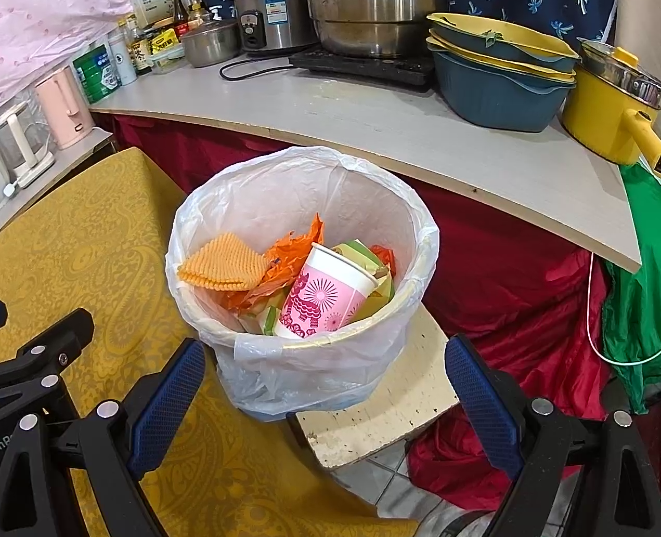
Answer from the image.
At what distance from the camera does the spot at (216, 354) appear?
0.290 metres
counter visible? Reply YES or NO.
YES
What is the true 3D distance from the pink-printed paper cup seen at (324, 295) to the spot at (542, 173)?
0.303 metres
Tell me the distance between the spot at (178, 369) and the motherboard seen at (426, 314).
This photo doesn't show any motherboard.
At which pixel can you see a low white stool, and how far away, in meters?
(376, 415), 0.427 metres
